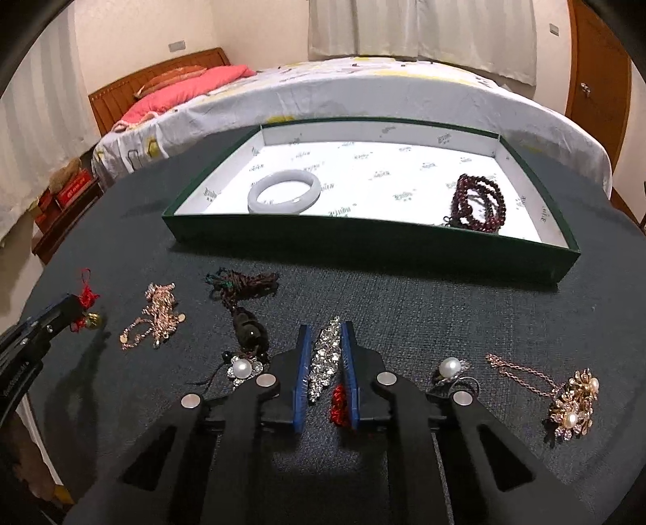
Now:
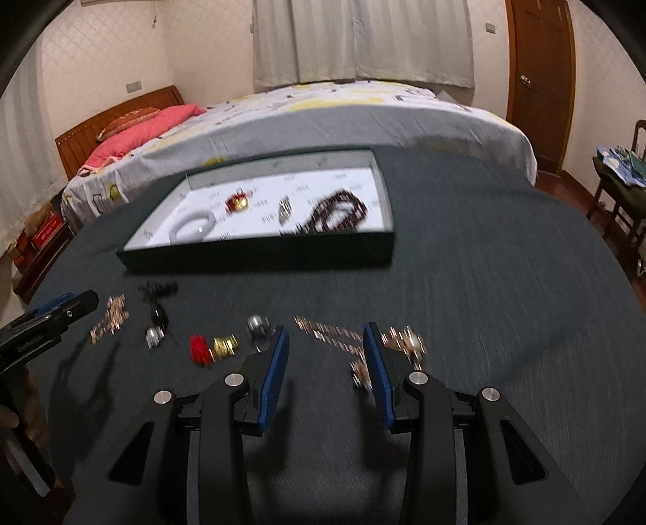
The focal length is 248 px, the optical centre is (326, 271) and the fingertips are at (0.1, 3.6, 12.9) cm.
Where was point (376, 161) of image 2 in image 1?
[509, 151]
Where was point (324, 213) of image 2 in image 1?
[466, 204]
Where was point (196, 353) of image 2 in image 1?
[336, 413]
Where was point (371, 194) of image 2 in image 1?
[511, 190]
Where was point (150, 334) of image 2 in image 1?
[238, 367]
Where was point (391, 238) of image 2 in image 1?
[573, 257]
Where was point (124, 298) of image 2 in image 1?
[174, 289]
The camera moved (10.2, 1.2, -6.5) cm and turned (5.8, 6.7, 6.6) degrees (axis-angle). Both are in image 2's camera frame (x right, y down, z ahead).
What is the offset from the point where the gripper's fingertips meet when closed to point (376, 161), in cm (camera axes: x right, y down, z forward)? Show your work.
Same point in image 1: (509, 151)
Lens distortion: too large to triangulate
Estimated depth ≈ 30.4 cm
Right of the camera ≈ 6.6 cm
Down from the camera ≈ -14.7 cm
Offset = (right, down, depth) - fingertips = (6.6, -14.7, 30.4) - (0.1, 3.6, 12.9) = (6.5, -18.3, 17.5) cm
Would the fingertips close on that exact spot? no
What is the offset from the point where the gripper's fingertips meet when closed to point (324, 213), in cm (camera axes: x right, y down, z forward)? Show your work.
Same point in image 1: (466, 204)
Lens distortion: too large to triangulate
Estimated depth ≈ 25.8 cm
Right of the camera = (x - centre x) · depth / focal length = (324 - 326) · 25.8 / 248 = -0.2 cm
Down from the camera = (y - centre y) · depth / focal length = (213 - 271) · 25.8 / 248 = -6.0 cm
Offset = (right, down, depth) - fingertips = (-0.2, -6.0, 25.8) - (0.1, 3.6, 12.9) = (-0.3, -9.6, 12.9) cm
Would the fingertips close on that exact spot? no
